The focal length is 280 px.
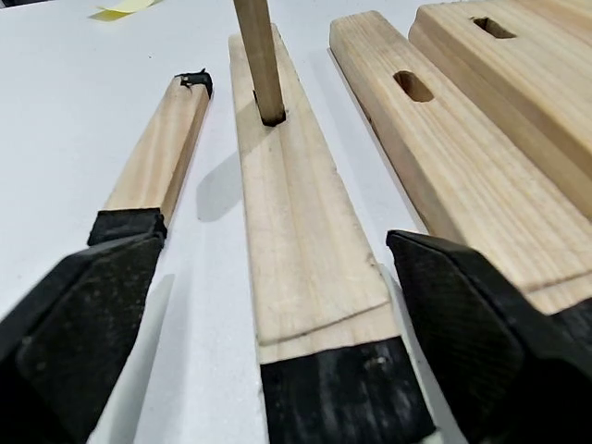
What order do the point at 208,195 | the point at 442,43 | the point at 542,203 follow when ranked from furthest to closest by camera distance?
the point at 442,43
the point at 208,195
the point at 542,203

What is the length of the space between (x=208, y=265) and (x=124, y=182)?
0.055 meters

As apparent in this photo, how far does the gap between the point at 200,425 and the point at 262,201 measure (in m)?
0.073

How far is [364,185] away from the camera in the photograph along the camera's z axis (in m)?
0.134

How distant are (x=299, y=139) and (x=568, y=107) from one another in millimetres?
120

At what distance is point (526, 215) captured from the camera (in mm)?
94

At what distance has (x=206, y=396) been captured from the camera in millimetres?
80

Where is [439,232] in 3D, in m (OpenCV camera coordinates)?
(0.055, 0.000, 0.104)

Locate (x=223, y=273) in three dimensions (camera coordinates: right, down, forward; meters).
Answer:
(-0.026, 0.016, 0.108)

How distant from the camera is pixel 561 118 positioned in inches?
4.55

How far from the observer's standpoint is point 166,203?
12.1cm

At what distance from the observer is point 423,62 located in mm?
172

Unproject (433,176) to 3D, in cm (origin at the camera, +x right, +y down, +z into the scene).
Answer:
(5.5, -2.2, 10.9)

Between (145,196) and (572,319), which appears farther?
(145,196)

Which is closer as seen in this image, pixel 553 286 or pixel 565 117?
pixel 553 286

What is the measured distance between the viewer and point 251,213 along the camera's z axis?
0.340ft

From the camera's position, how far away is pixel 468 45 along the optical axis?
0.169 m

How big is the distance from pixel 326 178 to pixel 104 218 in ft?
0.290

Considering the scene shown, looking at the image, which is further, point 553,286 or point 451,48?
point 451,48

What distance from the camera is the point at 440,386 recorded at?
0.233ft

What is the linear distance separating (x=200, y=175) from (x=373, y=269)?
10.4 centimetres

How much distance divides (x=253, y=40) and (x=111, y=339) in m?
0.116

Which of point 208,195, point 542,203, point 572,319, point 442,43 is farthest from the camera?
point 442,43
